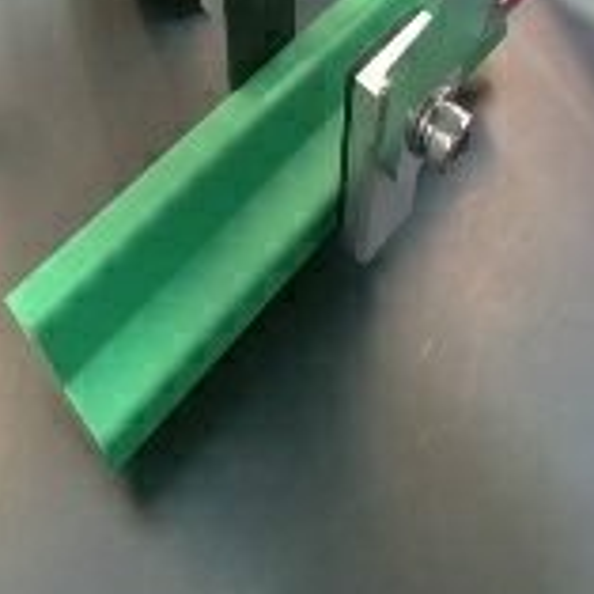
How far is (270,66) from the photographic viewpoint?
5.82 inches

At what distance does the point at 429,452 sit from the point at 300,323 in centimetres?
3.8

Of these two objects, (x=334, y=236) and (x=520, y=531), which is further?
(x=334, y=236)

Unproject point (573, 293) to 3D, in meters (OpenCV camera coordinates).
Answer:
(0.071, -0.001, 0.152)

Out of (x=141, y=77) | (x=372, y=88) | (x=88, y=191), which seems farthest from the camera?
(x=141, y=77)

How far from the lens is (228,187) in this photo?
13.8 centimetres

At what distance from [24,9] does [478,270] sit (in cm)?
16.5

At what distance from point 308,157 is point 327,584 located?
0.077m

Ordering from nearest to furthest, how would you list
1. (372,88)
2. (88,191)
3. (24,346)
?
(372,88) < (24,346) < (88,191)

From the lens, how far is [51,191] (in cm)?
16.5

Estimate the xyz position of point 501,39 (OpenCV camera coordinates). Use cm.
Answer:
(6.3, -5.9, 18.1)

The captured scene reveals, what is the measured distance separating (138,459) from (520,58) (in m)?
0.150

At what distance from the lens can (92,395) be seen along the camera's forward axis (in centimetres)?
12.1

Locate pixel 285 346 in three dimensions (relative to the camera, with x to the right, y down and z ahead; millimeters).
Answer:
(-3, 9, 145)

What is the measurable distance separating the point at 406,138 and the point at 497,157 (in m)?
0.057

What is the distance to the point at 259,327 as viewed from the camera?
0.147 m

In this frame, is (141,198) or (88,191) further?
(88,191)

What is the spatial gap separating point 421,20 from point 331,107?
4.2 cm

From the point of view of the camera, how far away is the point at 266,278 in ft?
0.447

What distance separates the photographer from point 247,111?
5.46 inches

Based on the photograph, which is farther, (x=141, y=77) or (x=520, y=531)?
(x=141, y=77)

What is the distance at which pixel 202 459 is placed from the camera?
132mm

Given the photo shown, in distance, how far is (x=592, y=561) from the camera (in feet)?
0.406
